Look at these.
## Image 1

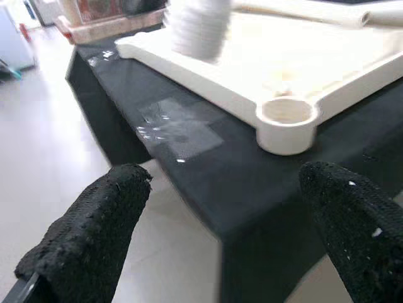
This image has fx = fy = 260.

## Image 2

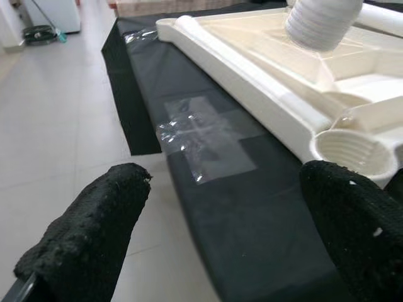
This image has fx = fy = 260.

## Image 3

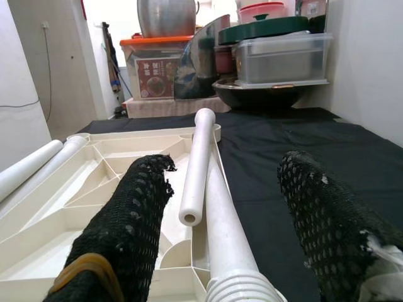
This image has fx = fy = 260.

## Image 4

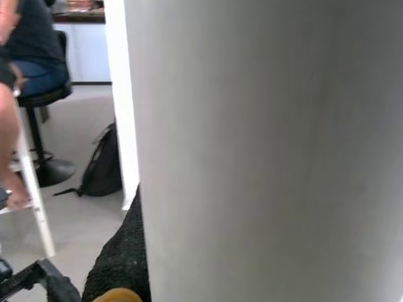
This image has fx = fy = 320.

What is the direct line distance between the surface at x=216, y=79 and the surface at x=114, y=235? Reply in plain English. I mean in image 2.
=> About 34.0 cm apart.
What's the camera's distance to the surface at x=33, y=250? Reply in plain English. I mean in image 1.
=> Depth: 5.7 cm.
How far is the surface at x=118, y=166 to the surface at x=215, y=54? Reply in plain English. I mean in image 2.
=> About 33.2 cm apart.
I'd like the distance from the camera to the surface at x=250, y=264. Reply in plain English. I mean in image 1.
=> Looks like 21.3 cm.
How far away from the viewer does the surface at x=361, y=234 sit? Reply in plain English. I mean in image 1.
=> About 6.7 cm.
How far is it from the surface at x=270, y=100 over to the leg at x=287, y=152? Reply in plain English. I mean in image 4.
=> They're about 0.8 cm apart.
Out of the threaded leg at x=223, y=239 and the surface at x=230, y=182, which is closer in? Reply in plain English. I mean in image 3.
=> The threaded leg at x=223, y=239, I think.
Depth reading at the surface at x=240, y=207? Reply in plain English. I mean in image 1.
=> Around 21.8 cm.
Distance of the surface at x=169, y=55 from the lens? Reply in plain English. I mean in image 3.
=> Approximately 123.0 cm.
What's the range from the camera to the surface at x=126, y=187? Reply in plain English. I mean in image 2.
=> The depth is 8.6 cm.
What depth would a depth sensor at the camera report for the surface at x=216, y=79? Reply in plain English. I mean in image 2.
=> I'd say 38.3 cm.
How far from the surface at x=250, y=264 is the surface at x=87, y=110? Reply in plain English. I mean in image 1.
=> Best guess: 90.7 cm.
